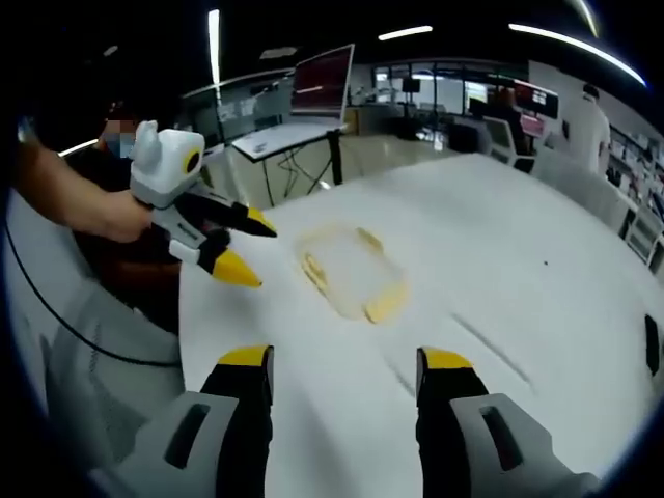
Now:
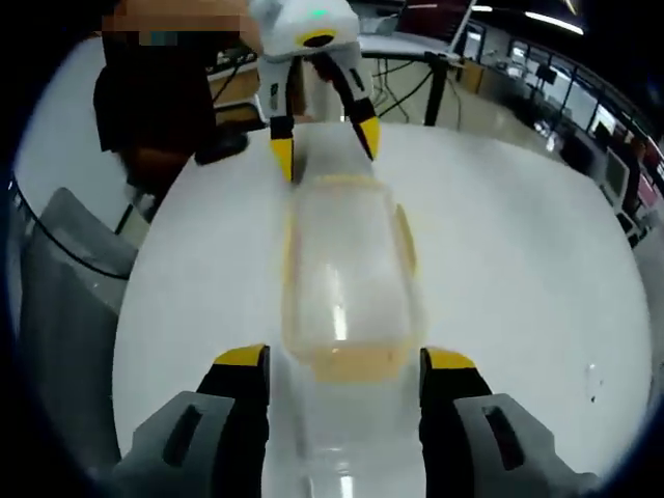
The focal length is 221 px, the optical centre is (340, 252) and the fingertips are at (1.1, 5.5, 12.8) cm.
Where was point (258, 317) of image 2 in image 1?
[316, 330]
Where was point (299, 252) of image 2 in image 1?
[325, 278]
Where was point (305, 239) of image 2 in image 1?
[324, 269]
